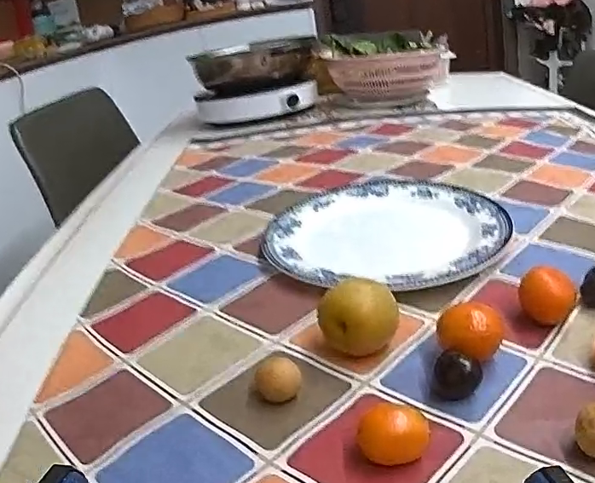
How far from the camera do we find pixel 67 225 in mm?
643

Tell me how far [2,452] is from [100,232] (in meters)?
0.35

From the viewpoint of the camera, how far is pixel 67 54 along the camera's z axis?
1.75 m

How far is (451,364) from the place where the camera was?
0.880 feet

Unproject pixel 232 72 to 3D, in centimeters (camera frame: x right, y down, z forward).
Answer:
(-12.4, -32.6, 96.5)

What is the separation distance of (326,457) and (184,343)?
152mm

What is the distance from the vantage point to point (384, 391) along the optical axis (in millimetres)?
287

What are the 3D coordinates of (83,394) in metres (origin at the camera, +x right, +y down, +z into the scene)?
(-0.145, 0.099, 0.322)

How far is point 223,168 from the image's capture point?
0.74 m

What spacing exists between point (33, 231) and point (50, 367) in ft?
3.83

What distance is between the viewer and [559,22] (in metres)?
1.97

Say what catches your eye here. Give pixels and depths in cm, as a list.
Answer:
- dark plum (458, 376): 26.4 cm
- steel pan (252, 64): 94.2 cm
- yellow-brown pear (359, 318): 29.7 cm

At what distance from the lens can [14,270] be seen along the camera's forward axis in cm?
124.8

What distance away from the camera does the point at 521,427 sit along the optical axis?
0.801 feet

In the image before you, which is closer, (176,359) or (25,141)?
(176,359)

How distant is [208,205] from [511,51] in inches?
88.27

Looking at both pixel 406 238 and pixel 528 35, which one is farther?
pixel 528 35

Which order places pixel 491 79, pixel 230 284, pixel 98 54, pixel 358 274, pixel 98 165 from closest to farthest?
pixel 358 274, pixel 230 284, pixel 98 165, pixel 491 79, pixel 98 54
